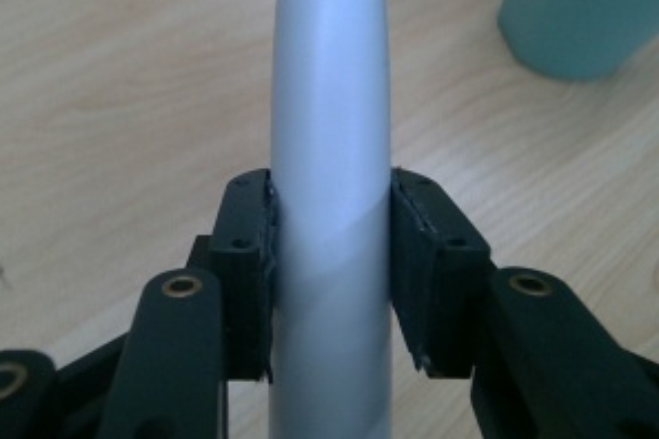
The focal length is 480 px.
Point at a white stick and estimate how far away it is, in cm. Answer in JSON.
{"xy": [329, 393], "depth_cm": 8.9}
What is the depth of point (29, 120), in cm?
24.9
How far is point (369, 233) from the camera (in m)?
0.091
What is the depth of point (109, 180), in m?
0.234
